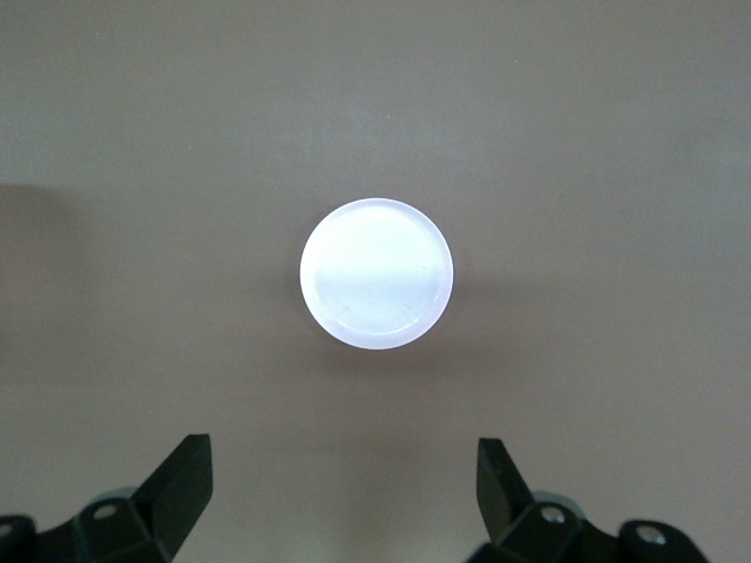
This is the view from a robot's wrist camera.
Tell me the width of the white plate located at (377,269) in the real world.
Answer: 18.4 centimetres
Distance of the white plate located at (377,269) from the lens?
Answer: 56.0 centimetres
